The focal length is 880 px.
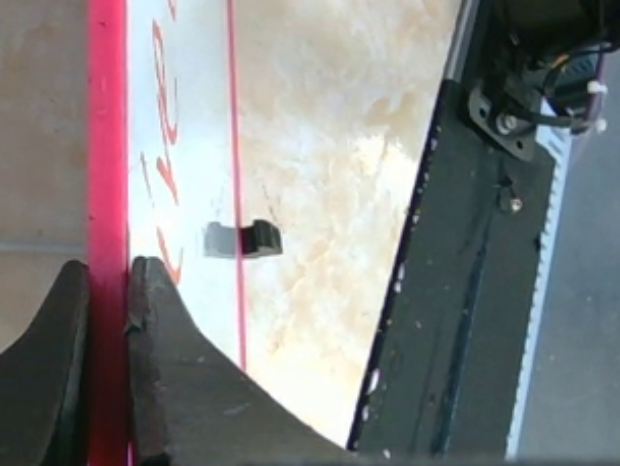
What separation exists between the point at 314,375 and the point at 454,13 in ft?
0.908

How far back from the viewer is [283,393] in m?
0.465

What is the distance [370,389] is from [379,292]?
0.181 feet

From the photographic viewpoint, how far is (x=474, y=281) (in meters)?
0.584

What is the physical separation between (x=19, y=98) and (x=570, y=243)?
428mm

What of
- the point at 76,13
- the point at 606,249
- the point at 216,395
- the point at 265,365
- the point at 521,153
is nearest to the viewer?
the point at 216,395

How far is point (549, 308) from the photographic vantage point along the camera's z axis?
638 mm

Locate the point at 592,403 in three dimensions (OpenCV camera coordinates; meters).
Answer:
(0.184, 0.113, 0.657)

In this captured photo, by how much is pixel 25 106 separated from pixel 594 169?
18.35 inches

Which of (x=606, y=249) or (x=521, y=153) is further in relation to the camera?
(x=606, y=249)

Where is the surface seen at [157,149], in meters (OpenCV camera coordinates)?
(-0.032, -0.017, 0.182)

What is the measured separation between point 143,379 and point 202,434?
1.7 centimetres

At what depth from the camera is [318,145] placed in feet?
1.663

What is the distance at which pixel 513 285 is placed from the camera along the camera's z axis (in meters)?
0.609

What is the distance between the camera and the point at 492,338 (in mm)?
587

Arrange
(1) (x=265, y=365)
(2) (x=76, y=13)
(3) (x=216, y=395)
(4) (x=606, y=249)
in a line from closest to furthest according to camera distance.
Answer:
(3) (x=216, y=395), (2) (x=76, y=13), (1) (x=265, y=365), (4) (x=606, y=249)

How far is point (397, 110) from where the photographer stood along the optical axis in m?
0.560

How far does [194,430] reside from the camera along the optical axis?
3.17 inches

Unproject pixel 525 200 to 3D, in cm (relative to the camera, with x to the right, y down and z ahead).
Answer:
(13.9, -2.3, 63.3)

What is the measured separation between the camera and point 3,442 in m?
0.073

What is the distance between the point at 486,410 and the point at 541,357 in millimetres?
71

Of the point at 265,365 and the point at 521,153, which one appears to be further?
the point at 521,153
